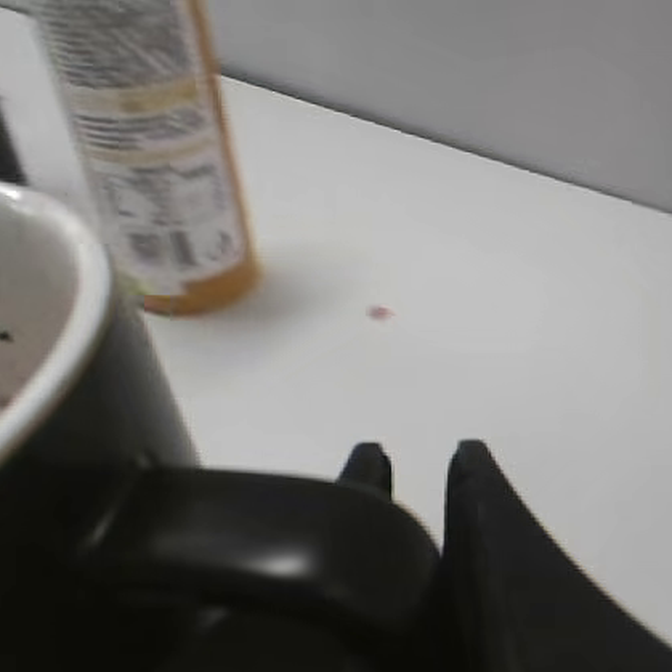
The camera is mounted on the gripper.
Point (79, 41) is four inches above the countertop.
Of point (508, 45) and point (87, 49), point (508, 45) is lower.
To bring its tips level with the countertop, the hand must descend three inches.
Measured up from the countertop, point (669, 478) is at zero inches.
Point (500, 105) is one inch above the countertop.
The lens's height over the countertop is seven inches.
